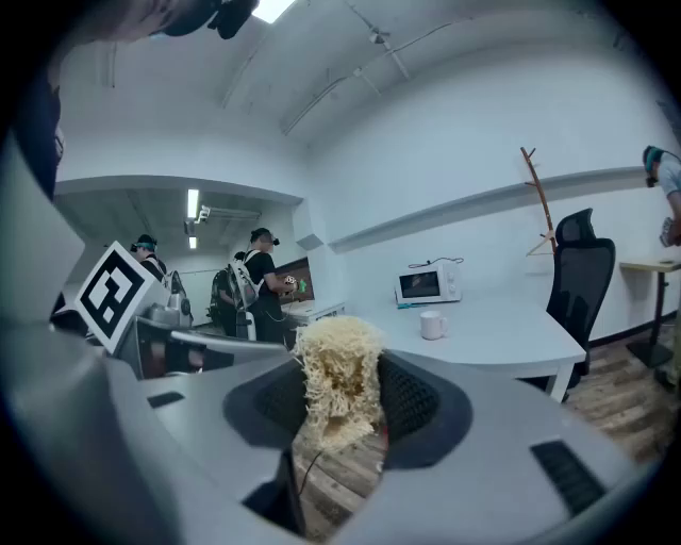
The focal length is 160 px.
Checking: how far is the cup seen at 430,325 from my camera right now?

0.54m

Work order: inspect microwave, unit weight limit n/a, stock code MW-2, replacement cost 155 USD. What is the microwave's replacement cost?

155 USD

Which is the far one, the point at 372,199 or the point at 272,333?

the point at 372,199

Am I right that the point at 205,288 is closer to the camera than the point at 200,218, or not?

no

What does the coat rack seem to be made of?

It seems to be made of wood.

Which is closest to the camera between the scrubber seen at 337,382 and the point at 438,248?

the scrubber seen at 337,382

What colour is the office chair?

The office chair is black.

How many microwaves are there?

One microwave

